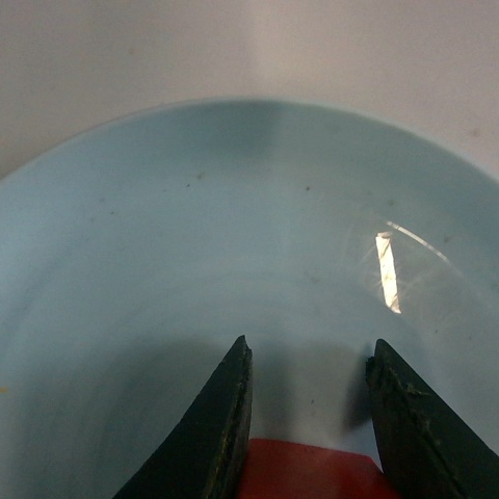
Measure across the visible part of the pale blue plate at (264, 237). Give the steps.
True span ≈ 8.4 cm
Opposite edges: (264, 102), (264, 437)
Span in pixels = 437 - 102 = 335 px
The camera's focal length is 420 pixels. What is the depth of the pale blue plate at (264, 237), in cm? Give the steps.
Distance = focal length * true span / span in pixels = 420 * 8.4 / 335 = 10.5 cm
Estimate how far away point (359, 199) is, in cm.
11.2
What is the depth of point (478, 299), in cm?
10.8
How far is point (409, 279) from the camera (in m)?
0.11
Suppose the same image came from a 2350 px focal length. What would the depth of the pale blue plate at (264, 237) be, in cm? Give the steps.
Distance = focal length * true span / span in pixels = 2350 * 8.4 / 335 = 58.9 cm
